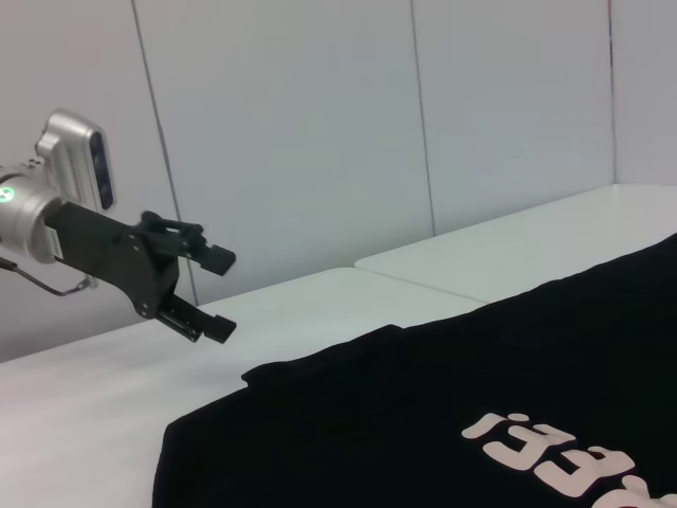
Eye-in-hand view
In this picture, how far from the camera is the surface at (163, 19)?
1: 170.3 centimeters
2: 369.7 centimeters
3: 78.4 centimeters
3: 78.4 centimeters

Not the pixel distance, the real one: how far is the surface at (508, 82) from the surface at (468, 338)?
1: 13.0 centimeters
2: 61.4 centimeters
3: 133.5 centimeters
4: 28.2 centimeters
2: 61.4 centimeters

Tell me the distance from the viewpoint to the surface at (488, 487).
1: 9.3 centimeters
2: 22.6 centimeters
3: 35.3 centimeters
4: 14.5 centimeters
3: 35.3 centimeters

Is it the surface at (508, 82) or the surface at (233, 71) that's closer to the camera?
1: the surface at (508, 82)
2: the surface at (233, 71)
2: the surface at (233, 71)

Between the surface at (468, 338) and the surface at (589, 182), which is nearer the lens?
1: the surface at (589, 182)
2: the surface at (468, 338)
2: the surface at (468, 338)

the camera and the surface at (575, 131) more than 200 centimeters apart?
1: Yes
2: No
2: No

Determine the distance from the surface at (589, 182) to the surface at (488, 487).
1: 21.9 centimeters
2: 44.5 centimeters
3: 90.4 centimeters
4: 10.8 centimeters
3: 90.4 centimeters

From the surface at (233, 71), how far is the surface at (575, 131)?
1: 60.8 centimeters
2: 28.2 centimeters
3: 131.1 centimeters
1: 60.8 centimeters

